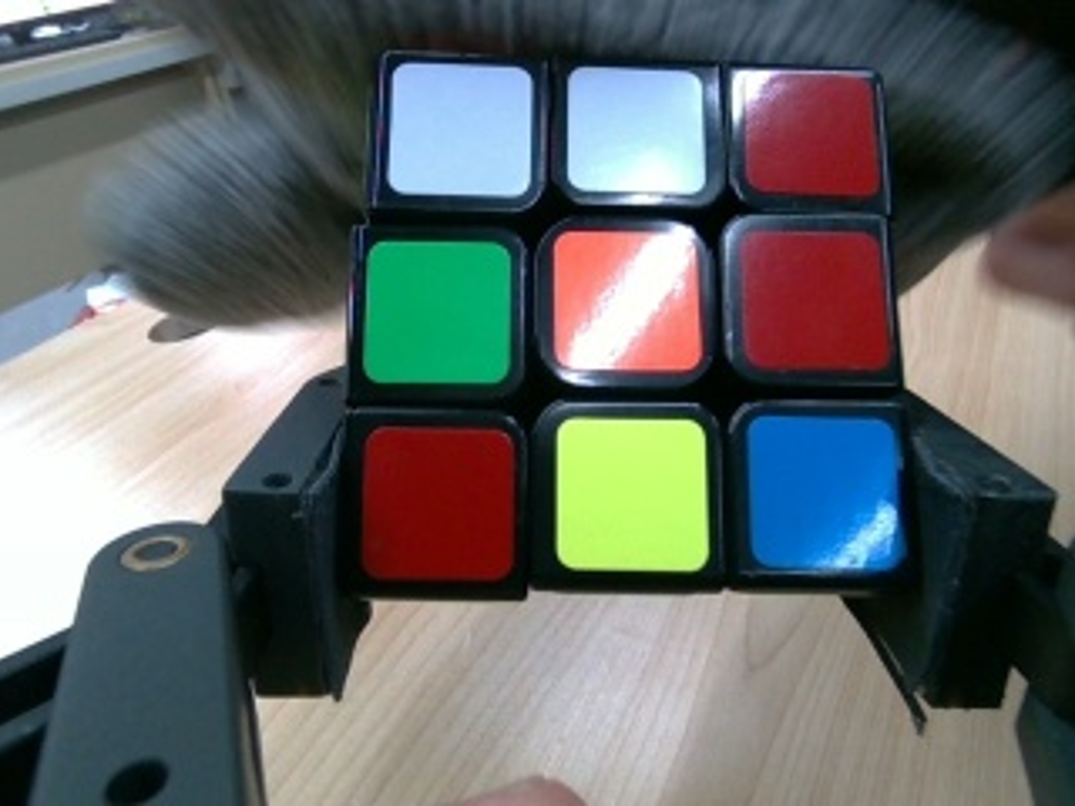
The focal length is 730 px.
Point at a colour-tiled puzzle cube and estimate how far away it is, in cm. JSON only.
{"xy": [629, 330], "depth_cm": 8.2}
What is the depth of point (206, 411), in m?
0.367
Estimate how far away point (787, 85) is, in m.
0.084
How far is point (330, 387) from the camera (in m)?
0.097
